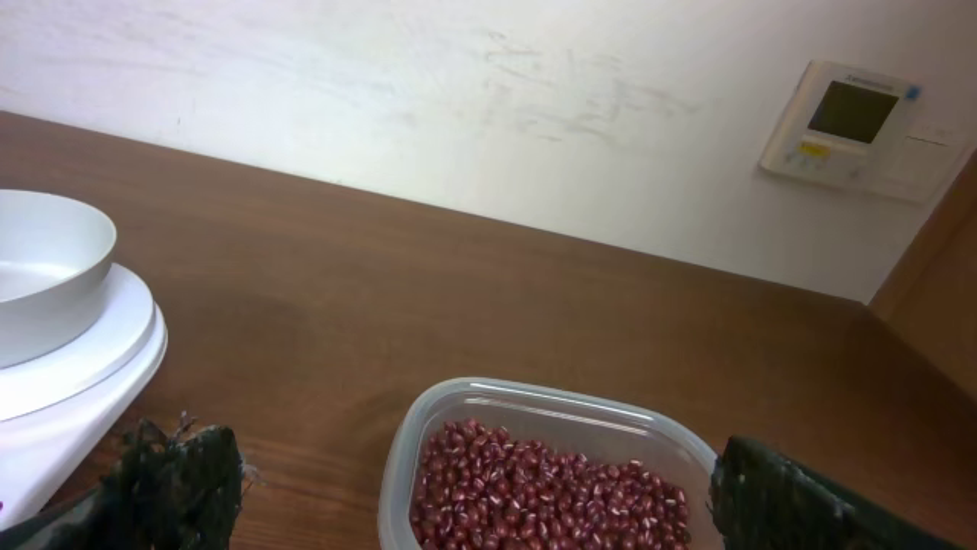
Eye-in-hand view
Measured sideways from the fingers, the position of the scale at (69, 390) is 20.7 cm to the left.
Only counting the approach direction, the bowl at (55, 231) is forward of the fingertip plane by 20.2 cm.
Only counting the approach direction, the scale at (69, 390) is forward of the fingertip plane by 12.4 cm.
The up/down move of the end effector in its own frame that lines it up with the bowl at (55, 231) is 2.7 cm down.
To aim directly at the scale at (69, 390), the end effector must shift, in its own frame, down.
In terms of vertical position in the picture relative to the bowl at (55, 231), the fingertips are further down.
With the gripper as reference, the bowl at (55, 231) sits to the left.
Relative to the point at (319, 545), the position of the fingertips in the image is higher.
